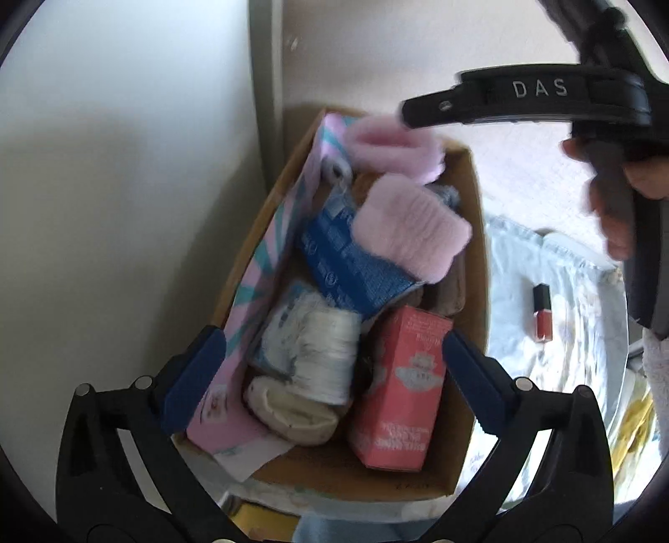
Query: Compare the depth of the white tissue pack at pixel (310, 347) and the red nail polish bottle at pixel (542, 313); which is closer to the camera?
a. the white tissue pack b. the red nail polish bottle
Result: a.
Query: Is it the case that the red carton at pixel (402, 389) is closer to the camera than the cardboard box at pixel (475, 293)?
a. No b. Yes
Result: b.
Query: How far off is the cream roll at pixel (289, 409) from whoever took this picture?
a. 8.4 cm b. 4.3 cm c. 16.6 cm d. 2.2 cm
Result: c.
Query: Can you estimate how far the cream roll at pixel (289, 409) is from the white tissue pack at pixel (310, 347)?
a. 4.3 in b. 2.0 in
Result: b.
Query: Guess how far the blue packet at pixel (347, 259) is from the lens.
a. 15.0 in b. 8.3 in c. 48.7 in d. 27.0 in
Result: b.
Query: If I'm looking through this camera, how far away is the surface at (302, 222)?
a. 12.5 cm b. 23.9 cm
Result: b.
